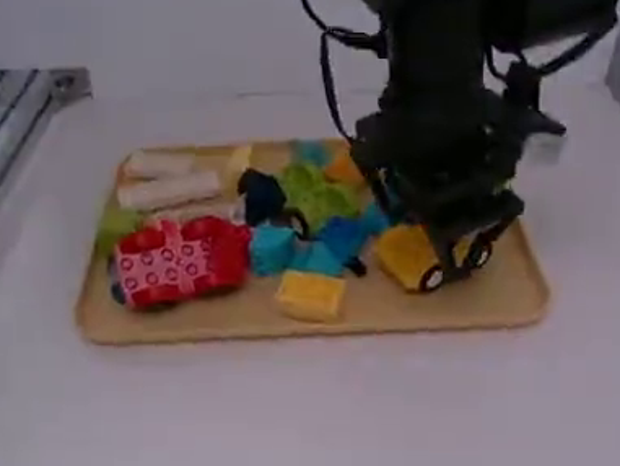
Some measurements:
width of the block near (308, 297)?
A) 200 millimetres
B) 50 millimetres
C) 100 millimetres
B
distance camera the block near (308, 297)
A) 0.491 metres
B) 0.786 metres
A
